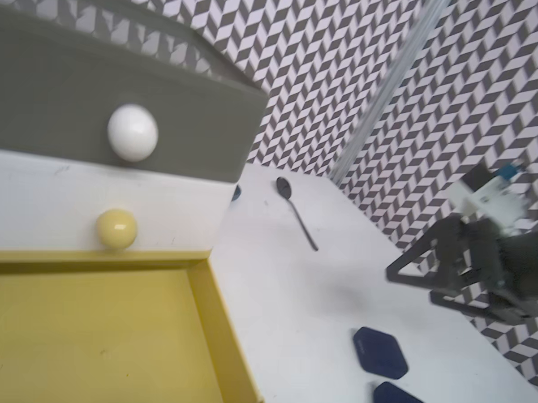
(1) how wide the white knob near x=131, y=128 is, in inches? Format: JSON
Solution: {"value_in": 1.2}
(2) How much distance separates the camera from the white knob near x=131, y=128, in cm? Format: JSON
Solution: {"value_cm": 18.1}
